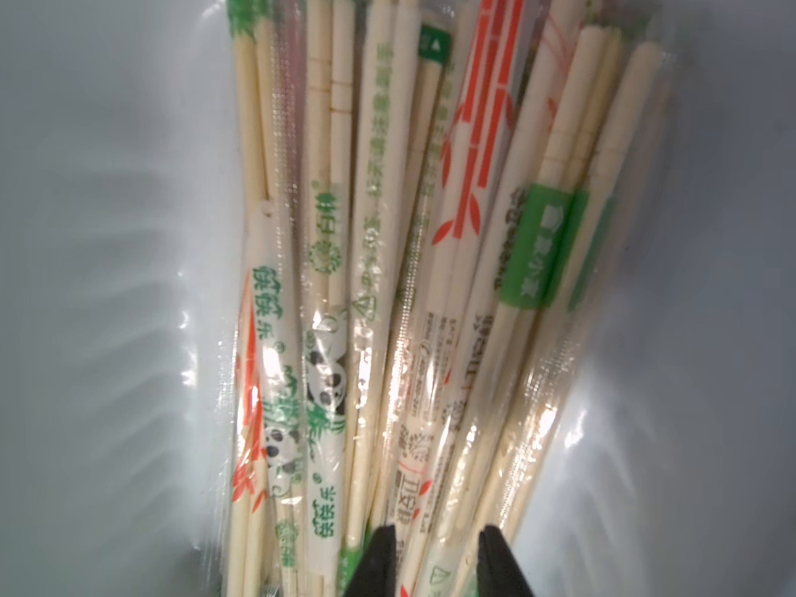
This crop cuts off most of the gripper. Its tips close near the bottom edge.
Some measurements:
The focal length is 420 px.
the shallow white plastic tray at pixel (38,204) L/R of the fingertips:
left
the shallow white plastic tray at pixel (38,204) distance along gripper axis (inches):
1.3
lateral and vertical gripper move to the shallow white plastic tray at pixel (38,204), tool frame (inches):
3.5 to the left; 2.7 up
